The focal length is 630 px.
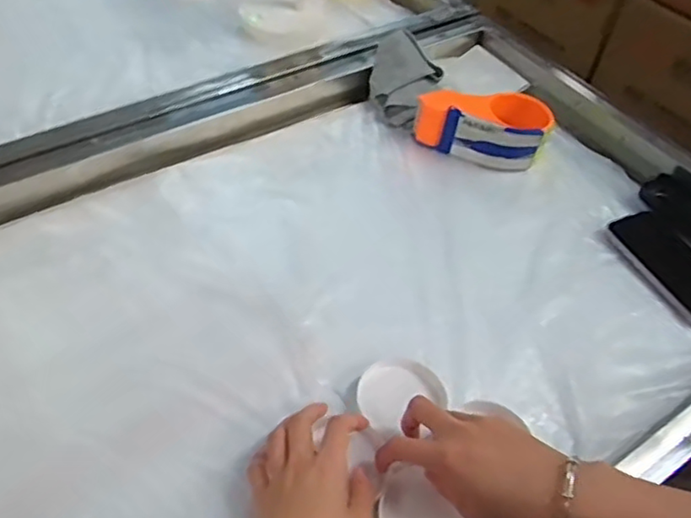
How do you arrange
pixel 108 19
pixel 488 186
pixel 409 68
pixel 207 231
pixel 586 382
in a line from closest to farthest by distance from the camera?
pixel 586 382 → pixel 207 231 → pixel 488 186 → pixel 409 68 → pixel 108 19

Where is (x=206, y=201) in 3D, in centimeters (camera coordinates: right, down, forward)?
(-15.6, -6.5, 70.5)

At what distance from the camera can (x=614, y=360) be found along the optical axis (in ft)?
1.994

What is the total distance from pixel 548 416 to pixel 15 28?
88.0 centimetres

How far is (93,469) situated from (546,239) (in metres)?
0.511

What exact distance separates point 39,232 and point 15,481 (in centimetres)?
25.8

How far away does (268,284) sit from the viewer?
24.63 inches

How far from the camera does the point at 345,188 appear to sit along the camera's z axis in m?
0.723

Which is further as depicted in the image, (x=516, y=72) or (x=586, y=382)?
(x=516, y=72)

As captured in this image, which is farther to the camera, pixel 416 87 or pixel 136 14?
pixel 136 14

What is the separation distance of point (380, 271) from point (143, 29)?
1.818 ft

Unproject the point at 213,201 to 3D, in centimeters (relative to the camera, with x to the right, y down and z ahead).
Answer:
(-14.8, -6.5, 70.6)

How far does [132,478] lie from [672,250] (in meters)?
0.590

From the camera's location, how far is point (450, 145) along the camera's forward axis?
0.783 m

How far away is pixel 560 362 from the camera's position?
0.599 m

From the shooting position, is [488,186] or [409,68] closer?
[488,186]

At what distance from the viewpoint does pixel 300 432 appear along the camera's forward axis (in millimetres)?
479

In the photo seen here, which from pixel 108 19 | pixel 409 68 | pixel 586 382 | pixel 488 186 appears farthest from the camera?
pixel 108 19

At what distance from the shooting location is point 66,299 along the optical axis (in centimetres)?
58.8

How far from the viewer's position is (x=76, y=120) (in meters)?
0.757

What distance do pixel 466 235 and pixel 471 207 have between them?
4.7 centimetres

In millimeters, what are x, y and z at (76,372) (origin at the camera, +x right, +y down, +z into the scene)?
(-235, 99, 546)

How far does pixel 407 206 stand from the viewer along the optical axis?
70.0cm
